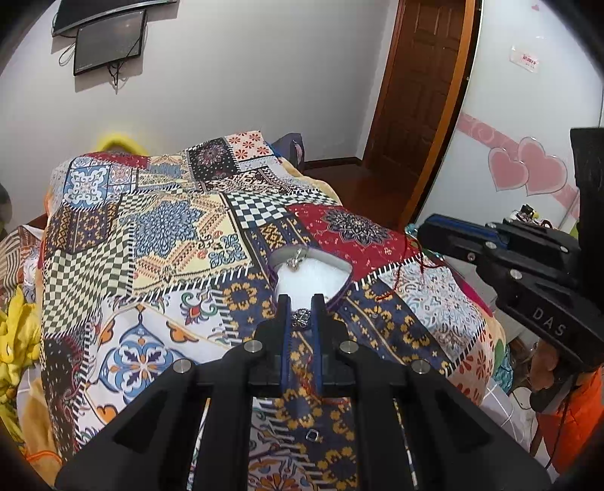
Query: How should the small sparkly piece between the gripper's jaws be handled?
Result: Grip it gently and keep it steady so that it isn't scratched or dropped.
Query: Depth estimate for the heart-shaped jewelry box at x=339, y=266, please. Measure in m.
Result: 0.27
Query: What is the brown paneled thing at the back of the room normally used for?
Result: It's a door, used to close off or give access to a room.
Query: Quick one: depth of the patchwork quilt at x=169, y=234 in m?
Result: 0.31
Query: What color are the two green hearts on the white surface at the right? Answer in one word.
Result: Pink
